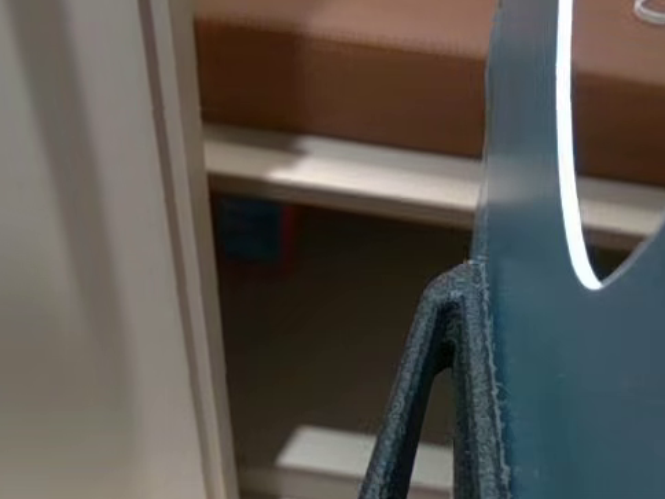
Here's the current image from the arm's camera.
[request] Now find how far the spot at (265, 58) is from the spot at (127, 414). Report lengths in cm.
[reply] 29.7 cm.
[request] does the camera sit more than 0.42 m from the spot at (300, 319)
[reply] Yes.
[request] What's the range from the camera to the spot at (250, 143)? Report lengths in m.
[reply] 0.692 m.
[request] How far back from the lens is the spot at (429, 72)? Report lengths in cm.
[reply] 64.4 cm.
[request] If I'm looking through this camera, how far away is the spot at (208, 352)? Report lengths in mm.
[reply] 673 mm.
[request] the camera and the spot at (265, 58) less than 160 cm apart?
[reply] Yes.
